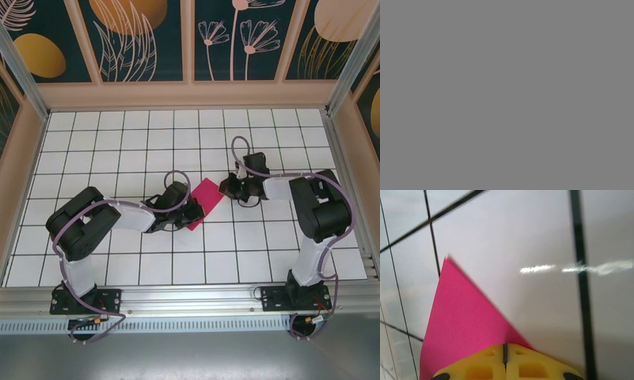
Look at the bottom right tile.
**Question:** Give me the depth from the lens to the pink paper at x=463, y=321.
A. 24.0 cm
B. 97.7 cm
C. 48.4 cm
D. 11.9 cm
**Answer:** D

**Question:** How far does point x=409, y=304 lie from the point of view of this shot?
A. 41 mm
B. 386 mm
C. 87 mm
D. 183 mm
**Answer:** D

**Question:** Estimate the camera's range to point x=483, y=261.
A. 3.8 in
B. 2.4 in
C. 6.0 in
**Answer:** A

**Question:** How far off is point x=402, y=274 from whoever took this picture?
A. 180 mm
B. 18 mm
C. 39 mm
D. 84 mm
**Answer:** A

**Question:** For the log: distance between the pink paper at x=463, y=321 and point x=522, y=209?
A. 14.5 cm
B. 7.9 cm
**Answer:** B

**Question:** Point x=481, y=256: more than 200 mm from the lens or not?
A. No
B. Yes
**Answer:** A

